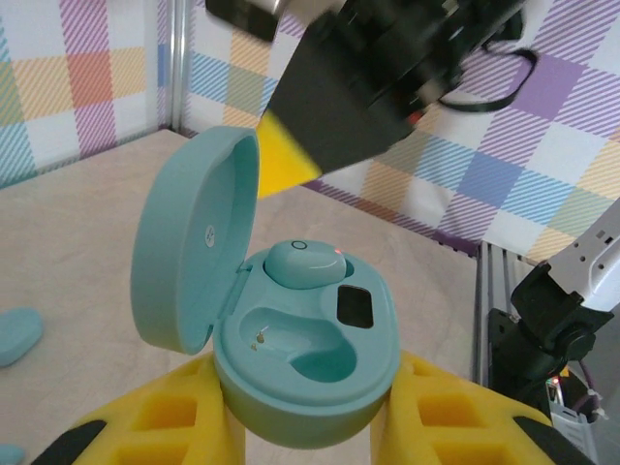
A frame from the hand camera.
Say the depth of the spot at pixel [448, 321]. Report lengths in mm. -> about 550 mm
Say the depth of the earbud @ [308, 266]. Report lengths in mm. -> about 93 mm
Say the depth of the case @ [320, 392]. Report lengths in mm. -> about 64 mm
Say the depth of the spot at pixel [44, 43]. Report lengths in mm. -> about 563 mm
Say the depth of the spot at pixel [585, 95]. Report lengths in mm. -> about 596 mm
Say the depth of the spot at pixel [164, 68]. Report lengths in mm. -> about 813 mm
